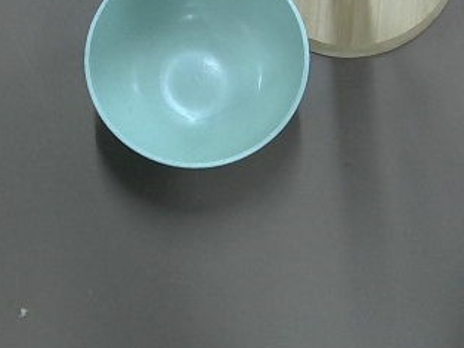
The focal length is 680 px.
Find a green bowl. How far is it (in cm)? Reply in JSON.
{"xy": [197, 61], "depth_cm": 45.4}
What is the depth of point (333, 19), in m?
0.455
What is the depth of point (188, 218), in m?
0.445
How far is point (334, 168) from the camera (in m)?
0.445
